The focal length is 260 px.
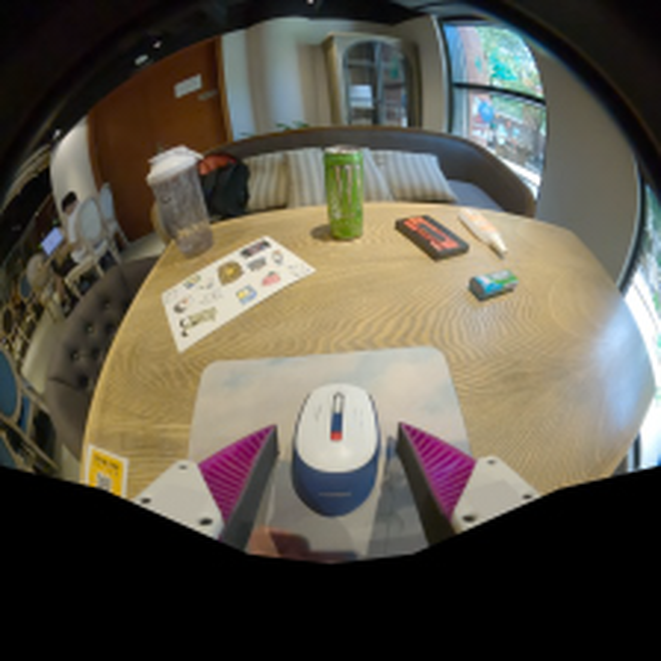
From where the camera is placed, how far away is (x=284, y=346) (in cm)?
27.8

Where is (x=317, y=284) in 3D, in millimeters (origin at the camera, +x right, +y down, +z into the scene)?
(-18, -60, 340)

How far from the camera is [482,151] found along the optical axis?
990mm

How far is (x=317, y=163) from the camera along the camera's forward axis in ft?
3.35

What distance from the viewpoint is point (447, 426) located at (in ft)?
0.67

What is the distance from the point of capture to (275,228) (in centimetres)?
45.9

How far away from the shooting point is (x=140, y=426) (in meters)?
0.22

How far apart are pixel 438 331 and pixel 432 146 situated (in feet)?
4.52

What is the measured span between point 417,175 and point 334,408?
119.0cm

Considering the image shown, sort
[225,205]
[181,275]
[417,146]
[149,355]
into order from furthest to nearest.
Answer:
[417,146] > [225,205] > [181,275] > [149,355]

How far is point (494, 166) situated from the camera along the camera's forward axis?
3.092 ft

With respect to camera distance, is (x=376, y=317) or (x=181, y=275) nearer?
(x=376, y=317)

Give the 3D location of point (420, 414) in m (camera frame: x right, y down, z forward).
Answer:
(0.080, 0.076, 0.214)

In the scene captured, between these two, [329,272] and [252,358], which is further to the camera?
[329,272]

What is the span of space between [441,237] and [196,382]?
1.346ft

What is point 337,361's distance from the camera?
0.26 m

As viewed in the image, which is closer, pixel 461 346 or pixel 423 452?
pixel 423 452

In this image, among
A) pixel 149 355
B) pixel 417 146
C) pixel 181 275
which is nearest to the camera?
pixel 149 355

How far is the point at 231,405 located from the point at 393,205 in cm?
49.4

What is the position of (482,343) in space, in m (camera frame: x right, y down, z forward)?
(0.173, 0.016, 0.259)

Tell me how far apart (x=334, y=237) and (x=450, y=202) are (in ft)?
2.87

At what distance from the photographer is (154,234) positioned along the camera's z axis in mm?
2550

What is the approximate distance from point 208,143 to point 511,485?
3.20 meters
